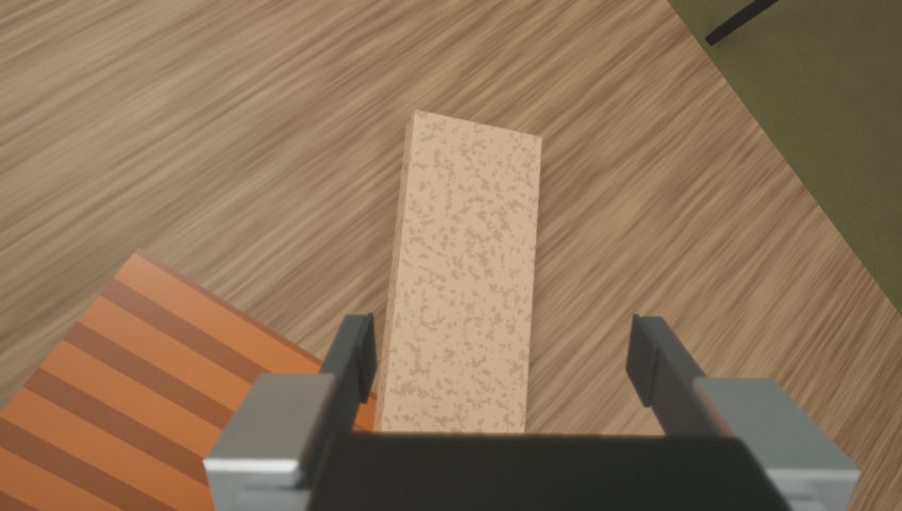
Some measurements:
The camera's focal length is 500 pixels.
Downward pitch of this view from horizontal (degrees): 71 degrees
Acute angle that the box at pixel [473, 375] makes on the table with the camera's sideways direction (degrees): 85 degrees
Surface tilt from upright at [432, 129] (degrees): 90 degrees
